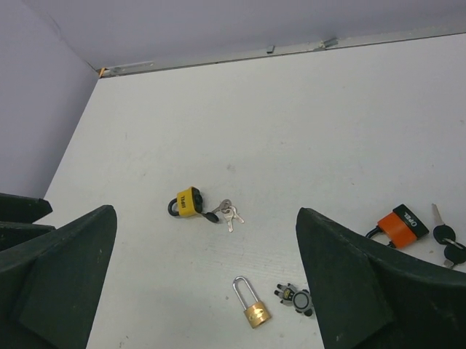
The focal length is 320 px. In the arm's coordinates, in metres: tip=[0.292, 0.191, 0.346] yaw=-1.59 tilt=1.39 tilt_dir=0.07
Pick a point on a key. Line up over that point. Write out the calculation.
Key: at (455, 252)
Going straight down, the gripper lands at: (316, 297)
Gap right in the image ≈ 0.169 m
Gap up in the image ≈ 0.040 m
Image right, in the arm's axes = (cos(yaw), sin(yaw)) = (cos(-1.59), sin(-1.59)) = (-0.019, -1.000)
Image up, in the arm's axes = (-sin(yaw), cos(yaw)) = (1.000, -0.019)
Move = gap right × image right + gap up × image up = 0.169 × (-0.019, -1.000) + 0.040 × (1.000, -0.019) = (0.037, -0.170) m
Target = tip + move = (0.292, 0.191) + (0.037, -0.170) = (0.329, 0.021) m
Distance to move = √(0.037² + (-0.170)²) = 0.174 m
Lined up to begin with (within 0.02 m)? 0.174 ≥ 0.02, so no
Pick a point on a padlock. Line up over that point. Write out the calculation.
Padlock: at (255, 312)
Going straight down, the gripper lands at: (316, 297)
Gap right in the image ≈ -0.084 m
Gap up in the image ≈ -0.017 m
Image right, in the arm's axes = (cos(yaw), sin(yaw)) = (cos(-1.59), sin(-1.59)) = (-0.019, -1.000)
Image up, in the arm's axes = (-sin(yaw), cos(yaw)) = (1.000, -0.019)
Move = gap right × image right + gap up × image up = -0.084 × (-0.019, -1.000) + (-0.017) × (1.000, -0.019) = (-0.015, 0.084) m
Target = tip + move = (0.292, 0.191) + (-0.015, 0.084) = (0.277, 0.275) m
Distance to move = √((-0.015)² + 0.084²) = 0.085 m
Lined up to begin with (within 0.02 m)? 0.085 ≥ 0.02, so no
